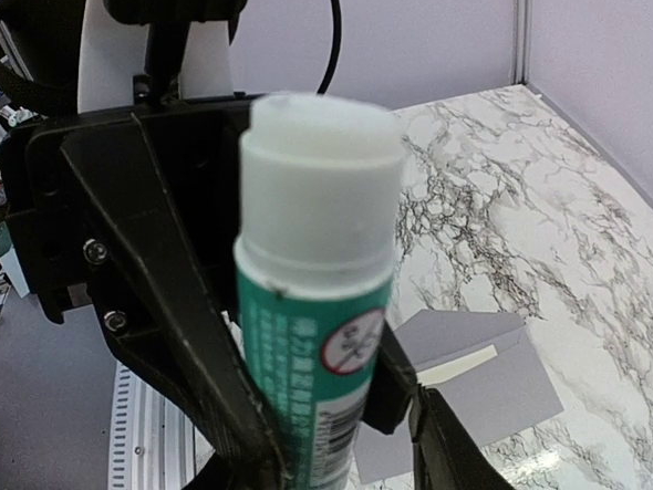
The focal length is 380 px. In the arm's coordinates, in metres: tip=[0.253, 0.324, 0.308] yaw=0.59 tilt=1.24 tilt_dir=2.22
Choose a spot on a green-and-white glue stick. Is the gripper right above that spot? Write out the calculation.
Green-and-white glue stick: at (321, 157)
Going straight down, the gripper lands at: (334, 415)
Gap right in the picture ~ 0.012 m, after correcting for the viewing angle (in raw pixels, the point is left of the landing spot)
Gap up in the picture ~ -0.001 m
Picture right, in the arm's axes = (cos(yaw), sin(yaw)) = (cos(0.59), sin(0.59)) = (0.831, 0.556)
Picture up, in the arm's axes = (-sin(yaw), cos(yaw)) = (-0.556, 0.831)
Move = gap right * picture right + gap up * picture up = 0.012 * (0.831, 0.556) + (-0.001) * (-0.556, 0.831) = (0.011, 0.006) m
New position = tip + move = (0.253, 0.324) + (0.011, 0.006) = (0.264, 0.330) m
Distance to move = sqrt(0.011**2 + 0.006**2) = 0.013 m
Lined up (within 0.02 m)? 0.013 < 0.02, so yes
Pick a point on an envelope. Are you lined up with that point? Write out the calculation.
Envelope: at (503, 396)
Going straight down, the gripper lands at: (334, 415)
Gap right in the picture ~ 0.129 m
Gap up in the picture ~ 0.081 m
Picture right, in the arm's axes = (cos(yaw), sin(yaw)) = (cos(0.59), sin(0.59)) = (0.831, 0.556)
Picture up, in the arm's axes = (-sin(yaw), cos(yaw)) = (-0.556, 0.831)
Move = gap right * picture right + gap up * picture up = 0.129 * (0.831, 0.556) + 0.081 * (-0.556, 0.831) = (0.062, 0.139) m
New position = tip + move = (0.253, 0.324) + (0.062, 0.139) = (0.315, 0.463) m
Distance to move = sqrt(0.062**2 + 0.139**2) = 0.152 m
Lined up (within 0.02 m)? 0.152 >= 0.02, so no
